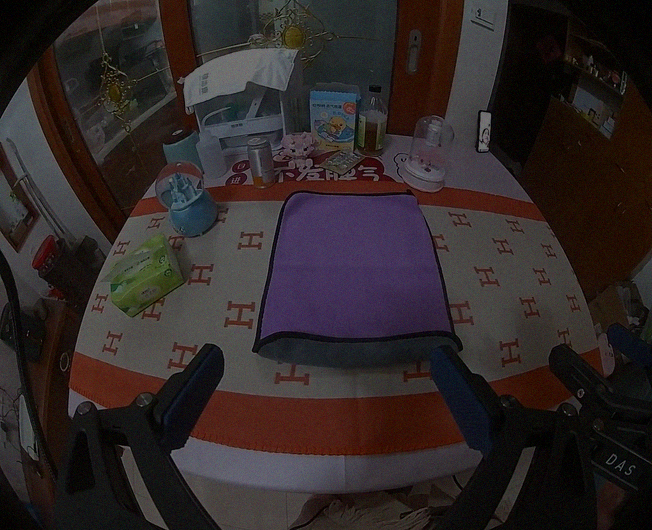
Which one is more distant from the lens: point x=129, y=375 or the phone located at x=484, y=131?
phone located at x=484, y=131

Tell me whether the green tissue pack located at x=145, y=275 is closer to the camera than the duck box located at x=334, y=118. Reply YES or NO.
YES

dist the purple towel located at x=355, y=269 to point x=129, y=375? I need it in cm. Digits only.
42.5

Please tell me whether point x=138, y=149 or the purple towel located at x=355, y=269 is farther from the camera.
point x=138, y=149

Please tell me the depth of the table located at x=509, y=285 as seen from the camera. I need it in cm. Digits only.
38.8

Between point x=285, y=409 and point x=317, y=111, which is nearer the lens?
point x=285, y=409

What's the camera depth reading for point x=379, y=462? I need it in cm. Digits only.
24.8

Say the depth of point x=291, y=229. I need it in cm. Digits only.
45.5

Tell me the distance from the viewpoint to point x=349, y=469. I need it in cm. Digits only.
24.5

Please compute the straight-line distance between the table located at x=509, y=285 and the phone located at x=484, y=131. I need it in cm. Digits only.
61.5

